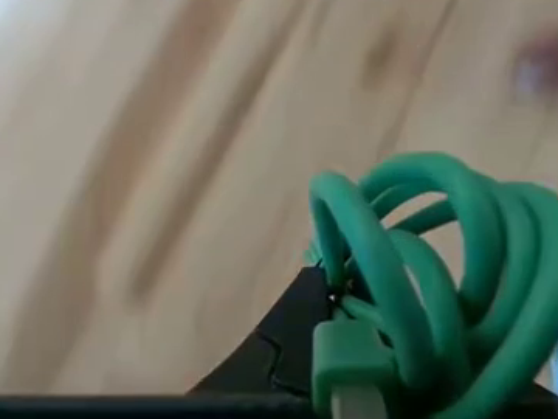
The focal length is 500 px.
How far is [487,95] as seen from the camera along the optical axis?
331 mm

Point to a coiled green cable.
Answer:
[447, 300]

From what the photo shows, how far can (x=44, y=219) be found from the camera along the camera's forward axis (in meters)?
0.350

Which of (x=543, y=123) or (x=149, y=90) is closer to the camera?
(x=543, y=123)

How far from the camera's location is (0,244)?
350 mm

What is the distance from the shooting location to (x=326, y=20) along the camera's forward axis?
0.354 metres

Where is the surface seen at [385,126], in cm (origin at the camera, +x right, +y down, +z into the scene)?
(7.1, -5.5, 33.5)

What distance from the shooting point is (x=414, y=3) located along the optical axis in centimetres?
34.9

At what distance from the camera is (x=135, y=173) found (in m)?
0.349

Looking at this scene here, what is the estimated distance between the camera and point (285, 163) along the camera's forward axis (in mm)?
338

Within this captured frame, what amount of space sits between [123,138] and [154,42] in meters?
0.075

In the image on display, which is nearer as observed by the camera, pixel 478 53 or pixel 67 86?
pixel 478 53

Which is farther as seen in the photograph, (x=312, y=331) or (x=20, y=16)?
(x=20, y=16)

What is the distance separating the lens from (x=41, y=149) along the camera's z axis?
1.184 feet

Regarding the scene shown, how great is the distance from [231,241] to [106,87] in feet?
0.483

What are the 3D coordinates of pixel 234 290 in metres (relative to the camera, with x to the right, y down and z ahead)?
(-0.028, 0.053, 0.325)

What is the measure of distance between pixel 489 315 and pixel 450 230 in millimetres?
259

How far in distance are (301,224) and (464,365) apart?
265mm
